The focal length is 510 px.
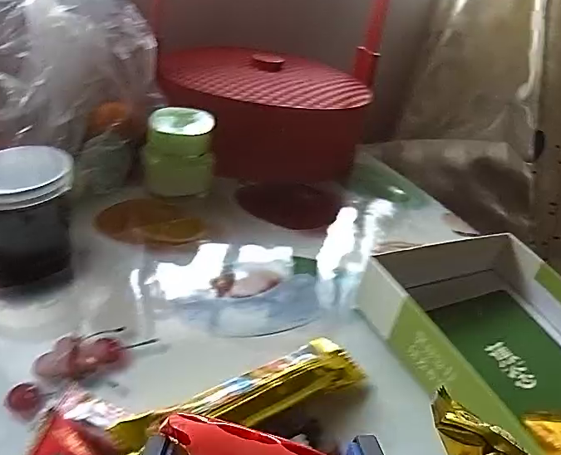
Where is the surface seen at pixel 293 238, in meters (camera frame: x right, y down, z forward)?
(0.010, 0.008, 0.378)

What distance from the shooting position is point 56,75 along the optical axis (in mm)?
344

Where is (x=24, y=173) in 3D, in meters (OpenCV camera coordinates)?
(-0.156, -0.039, 0.286)

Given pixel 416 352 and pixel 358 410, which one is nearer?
pixel 358 410

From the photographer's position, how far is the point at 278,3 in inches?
24.03

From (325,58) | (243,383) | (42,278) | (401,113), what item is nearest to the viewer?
(243,383)

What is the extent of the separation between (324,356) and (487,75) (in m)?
0.649

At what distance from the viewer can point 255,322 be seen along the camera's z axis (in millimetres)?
293

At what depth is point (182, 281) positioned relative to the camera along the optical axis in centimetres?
31.3

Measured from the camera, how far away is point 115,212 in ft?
1.214

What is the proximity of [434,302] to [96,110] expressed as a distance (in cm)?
29.3

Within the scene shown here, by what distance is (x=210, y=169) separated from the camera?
39.8cm

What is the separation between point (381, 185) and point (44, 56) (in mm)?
323

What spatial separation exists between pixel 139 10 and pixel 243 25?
0.452ft

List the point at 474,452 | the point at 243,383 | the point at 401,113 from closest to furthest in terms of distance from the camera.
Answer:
the point at 474,452 → the point at 243,383 → the point at 401,113

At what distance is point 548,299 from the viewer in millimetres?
343

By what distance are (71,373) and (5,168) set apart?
14.0cm

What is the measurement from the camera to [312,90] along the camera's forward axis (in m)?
0.458

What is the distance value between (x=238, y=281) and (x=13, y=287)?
14.2 cm

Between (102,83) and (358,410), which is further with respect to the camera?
(102,83)

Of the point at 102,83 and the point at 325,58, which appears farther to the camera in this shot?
the point at 325,58

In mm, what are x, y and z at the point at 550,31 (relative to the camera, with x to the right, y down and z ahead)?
(374, -290, 610)

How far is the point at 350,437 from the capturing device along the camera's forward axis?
9.18 inches
